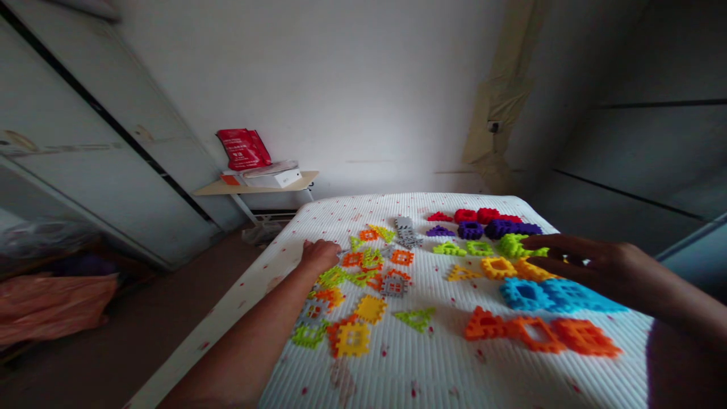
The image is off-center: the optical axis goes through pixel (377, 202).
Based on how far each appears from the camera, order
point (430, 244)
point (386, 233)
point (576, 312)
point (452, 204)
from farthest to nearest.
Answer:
1. point (452, 204)
2. point (386, 233)
3. point (430, 244)
4. point (576, 312)

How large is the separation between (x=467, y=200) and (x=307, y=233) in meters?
0.589

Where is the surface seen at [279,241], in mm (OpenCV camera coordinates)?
(-297, 158, 544)

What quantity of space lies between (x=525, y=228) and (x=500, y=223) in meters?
0.061

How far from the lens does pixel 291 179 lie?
1233 millimetres

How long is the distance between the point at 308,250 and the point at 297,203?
1365mm

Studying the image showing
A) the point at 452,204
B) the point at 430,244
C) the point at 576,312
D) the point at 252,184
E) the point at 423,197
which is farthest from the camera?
the point at 252,184

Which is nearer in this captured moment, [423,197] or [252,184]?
[423,197]

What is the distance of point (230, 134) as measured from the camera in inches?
46.09

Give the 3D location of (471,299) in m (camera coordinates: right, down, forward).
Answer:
(0.179, 0.248, 0.342)

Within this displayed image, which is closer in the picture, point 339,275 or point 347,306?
point 347,306

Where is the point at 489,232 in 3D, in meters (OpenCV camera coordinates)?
(0.308, 0.111, 0.491)

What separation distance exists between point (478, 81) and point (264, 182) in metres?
1.481

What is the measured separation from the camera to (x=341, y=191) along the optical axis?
1557 millimetres

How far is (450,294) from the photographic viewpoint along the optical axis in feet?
1.162

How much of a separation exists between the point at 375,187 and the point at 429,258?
3.832ft

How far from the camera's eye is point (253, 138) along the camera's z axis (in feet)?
4.102

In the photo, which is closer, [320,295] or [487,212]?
[320,295]

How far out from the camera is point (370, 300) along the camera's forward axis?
35.3 cm

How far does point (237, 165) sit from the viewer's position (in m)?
1.245

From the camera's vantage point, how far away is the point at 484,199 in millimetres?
669

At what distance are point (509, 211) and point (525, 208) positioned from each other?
67 mm

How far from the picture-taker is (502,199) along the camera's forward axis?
2.161 ft
